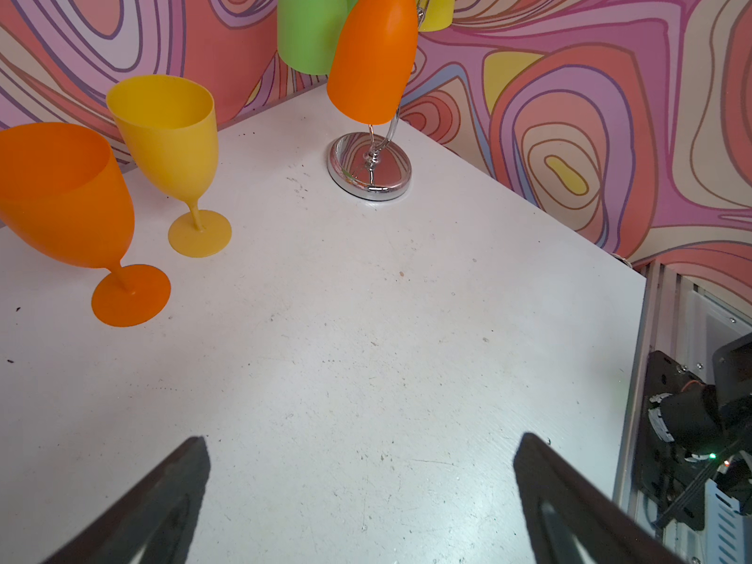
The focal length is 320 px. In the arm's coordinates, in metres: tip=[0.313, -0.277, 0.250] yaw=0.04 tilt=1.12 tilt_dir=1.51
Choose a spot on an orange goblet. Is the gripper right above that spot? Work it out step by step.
Orange goblet: at (42, 171)
Going straight down, the gripper lands at: (303, 507)
Offset right in the picture ≈ -0.230 m
Offset up in the picture ≈ 0.198 m
Picture right, in the arm's axes = (cos(yaw), sin(yaw)) = (cos(0.04), sin(0.04)) = (0.999, 0.040)
Picture up, in the arm's axes = (-sin(yaw), cos(yaw)) = (-0.040, 0.999)
Move = offset right × picture right + offset up × picture up = -0.230 × (0.999, 0.040) + 0.198 × (-0.040, 0.999) = (-0.238, 0.189) m
Goal = tip + move = (0.313, -0.277) + (-0.238, 0.189) = (0.075, -0.088) m
Distance to move = √((-0.238)² + 0.189²) = 0.304 m
Lined up (within 0.02 m)? 0.304 ≥ 0.02, so no
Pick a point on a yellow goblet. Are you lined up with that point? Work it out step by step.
Yellow goblet: at (164, 108)
Going straight down, the gripper lands at: (303, 507)
Offset right in the picture ≈ -0.172 m
Offset up in the picture ≈ 0.298 m
Picture right, in the arm's axes = (cos(yaw), sin(yaw)) = (cos(0.04), sin(0.04)) = (0.999, 0.040)
Picture up, in the arm's axes = (-sin(yaw), cos(yaw)) = (-0.040, 0.999)
Move = offset right × picture right + offset up × picture up = -0.172 × (0.999, 0.040) + 0.298 × (-0.040, 0.999) = (-0.184, 0.291) m
Goal = tip + move = (0.313, -0.277) + (-0.184, 0.291) = (0.129, 0.014) m
Distance to move = √((-0.184)² + 0.291²) = 0.344 m
Lined up (within 0.02 m)? 0.344 ≥ 0.02, so no
